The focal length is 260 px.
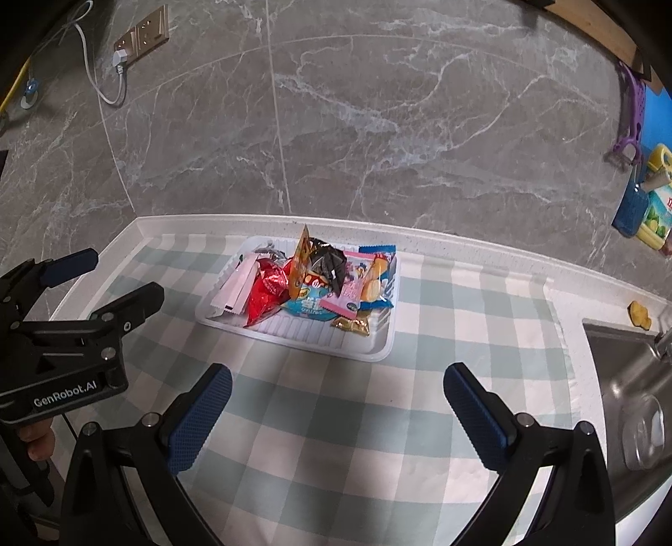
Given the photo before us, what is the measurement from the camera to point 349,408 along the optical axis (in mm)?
266

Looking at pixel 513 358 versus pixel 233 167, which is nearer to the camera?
pixel 513 358

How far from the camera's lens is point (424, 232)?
1.298 feet

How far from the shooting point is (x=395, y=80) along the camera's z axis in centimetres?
24.0

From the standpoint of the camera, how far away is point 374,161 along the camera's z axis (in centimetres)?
33.5

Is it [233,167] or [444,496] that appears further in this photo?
[233,167]

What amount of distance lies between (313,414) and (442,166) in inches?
14.34

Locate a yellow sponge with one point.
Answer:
(639, 315)

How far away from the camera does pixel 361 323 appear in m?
0.322

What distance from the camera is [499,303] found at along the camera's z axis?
357 mm

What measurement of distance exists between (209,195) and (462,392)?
513mm

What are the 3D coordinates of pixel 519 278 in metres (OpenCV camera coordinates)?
(0.334, -0.018, 0.384)

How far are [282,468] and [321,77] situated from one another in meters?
0.473

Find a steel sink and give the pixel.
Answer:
(630, 399)

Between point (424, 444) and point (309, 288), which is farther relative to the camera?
point (309, 288)

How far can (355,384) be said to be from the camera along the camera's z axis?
286mm

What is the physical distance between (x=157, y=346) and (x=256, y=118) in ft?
1.253

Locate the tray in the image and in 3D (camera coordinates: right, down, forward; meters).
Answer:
[370,354], at (0.037, 0.074, 0.280)

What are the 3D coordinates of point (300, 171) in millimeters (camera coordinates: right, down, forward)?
(-58, -184, 371)

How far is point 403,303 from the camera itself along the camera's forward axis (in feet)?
1.206
